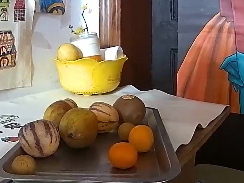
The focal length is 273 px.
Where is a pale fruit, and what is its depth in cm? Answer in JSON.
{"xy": [69, 53], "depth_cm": 67.6}
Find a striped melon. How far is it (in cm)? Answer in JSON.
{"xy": [39, 138], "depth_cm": 32.7}
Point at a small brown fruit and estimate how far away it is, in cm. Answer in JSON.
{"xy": [24, 165], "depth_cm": 28.5}
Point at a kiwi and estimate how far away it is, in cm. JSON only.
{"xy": [129, 109], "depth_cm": 44.5}
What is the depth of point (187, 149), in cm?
38.9
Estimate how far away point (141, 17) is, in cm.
91.1
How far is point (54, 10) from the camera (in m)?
0.77
